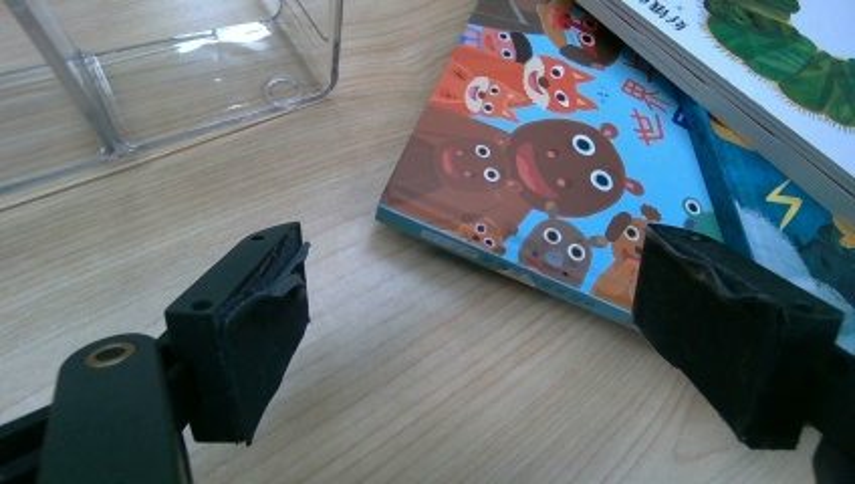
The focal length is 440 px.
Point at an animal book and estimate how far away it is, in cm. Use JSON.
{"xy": [547, 164], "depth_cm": 15.9}
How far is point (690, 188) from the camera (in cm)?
16.9
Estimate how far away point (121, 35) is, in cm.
16.9
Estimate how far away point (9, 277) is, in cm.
12.7
